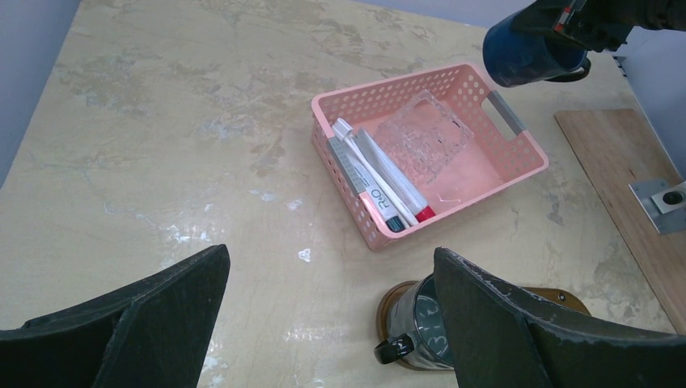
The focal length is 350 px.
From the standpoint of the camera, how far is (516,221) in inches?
21.46

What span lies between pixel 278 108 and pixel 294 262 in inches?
9.34

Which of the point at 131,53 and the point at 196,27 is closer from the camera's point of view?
the point at 131,53

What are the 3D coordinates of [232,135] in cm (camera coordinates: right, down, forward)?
(-16.0, -8.4, 48.6)

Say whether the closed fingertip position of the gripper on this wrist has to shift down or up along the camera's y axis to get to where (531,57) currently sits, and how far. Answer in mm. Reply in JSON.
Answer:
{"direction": "up", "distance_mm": 179}

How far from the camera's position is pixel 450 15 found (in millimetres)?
742

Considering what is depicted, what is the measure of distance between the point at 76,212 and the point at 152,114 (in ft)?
0.517

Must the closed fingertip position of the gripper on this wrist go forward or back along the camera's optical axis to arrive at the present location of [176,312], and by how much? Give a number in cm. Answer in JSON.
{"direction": "back", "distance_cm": 4.7}

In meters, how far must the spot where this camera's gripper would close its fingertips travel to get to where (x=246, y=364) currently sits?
0.287

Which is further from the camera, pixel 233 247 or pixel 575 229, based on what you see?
pixel 575 229

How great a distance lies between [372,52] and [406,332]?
498 mm

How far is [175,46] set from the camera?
1.738ft

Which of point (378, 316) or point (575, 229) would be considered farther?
point (575, 229)

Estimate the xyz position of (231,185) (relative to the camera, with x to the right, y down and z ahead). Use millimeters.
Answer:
(-150, -13, 453)

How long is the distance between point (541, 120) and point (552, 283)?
1.071 feet

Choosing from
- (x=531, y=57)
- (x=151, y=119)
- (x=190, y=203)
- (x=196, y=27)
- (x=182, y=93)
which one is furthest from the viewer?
(x=196, y=27)

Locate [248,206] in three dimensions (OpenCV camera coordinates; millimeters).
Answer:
(-126, 14, 447)

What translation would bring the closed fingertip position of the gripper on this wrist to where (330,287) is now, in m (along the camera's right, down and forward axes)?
(-0.014, 0.088, 0.279)

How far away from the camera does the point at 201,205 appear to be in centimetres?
43.1

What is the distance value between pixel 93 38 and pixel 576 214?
0.803 meters

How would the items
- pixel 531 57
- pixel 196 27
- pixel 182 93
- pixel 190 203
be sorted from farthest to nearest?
pixel 196 27
pixel 182 93
pixel 190 203
pixel 531 57

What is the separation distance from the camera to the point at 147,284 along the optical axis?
3.85 inches

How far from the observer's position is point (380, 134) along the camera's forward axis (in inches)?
20.04

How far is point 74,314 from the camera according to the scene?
0.077 metres

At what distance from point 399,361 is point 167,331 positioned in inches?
13.69

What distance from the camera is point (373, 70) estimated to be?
614 millimetres

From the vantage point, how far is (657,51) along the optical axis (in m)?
0.778
